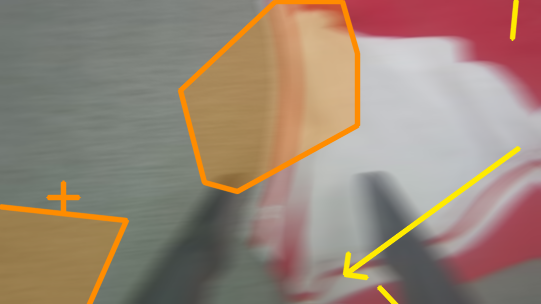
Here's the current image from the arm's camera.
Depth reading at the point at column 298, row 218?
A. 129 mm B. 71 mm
A
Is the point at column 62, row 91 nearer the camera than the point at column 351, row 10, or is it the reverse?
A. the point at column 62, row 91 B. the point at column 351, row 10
A
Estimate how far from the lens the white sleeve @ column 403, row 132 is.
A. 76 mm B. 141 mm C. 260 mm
B
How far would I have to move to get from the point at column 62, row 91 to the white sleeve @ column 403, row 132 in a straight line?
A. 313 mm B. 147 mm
B
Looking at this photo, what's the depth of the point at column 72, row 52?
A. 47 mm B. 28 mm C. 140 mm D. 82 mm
C
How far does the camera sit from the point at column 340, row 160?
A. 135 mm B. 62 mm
A
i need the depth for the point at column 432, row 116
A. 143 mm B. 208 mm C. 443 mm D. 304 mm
A
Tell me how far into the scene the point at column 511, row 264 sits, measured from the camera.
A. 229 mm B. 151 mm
B
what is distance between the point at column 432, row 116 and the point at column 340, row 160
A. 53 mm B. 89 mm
A
